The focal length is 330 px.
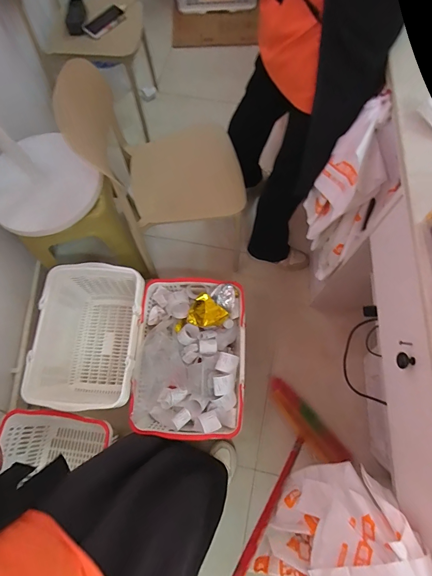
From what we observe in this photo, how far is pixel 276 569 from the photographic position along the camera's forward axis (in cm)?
63.3

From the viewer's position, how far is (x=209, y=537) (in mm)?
769

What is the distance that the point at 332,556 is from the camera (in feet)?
1.74

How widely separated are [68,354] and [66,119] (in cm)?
76.4

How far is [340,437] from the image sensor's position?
1114 millimetres

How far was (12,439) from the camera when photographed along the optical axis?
972 mm

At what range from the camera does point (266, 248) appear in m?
1.23

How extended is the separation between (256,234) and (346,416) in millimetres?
705

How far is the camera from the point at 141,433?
0.91 metres

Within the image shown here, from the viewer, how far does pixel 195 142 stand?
1.09 m

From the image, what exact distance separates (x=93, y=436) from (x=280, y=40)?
48.71 inches

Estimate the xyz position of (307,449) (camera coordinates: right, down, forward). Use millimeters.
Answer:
(270, 478, 978)

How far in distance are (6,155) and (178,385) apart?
822 mm

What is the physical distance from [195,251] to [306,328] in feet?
1.69

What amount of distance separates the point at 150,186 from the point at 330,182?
616 mm

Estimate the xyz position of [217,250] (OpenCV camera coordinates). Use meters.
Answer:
(0.007, -0.146, 1.291)

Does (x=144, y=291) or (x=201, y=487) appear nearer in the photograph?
(x=201, y=487)

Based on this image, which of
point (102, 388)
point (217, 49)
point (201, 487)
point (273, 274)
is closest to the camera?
point (201, 487)

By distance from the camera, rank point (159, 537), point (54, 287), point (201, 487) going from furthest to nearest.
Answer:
point (54, 287) → point (201, 487) → point (159, 537)

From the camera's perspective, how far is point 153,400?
3.181 ft

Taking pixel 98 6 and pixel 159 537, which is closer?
pixel 159 537

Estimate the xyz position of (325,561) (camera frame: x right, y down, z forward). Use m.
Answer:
(0.177, 0.441, 0.534)

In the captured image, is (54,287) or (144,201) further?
(144,201)
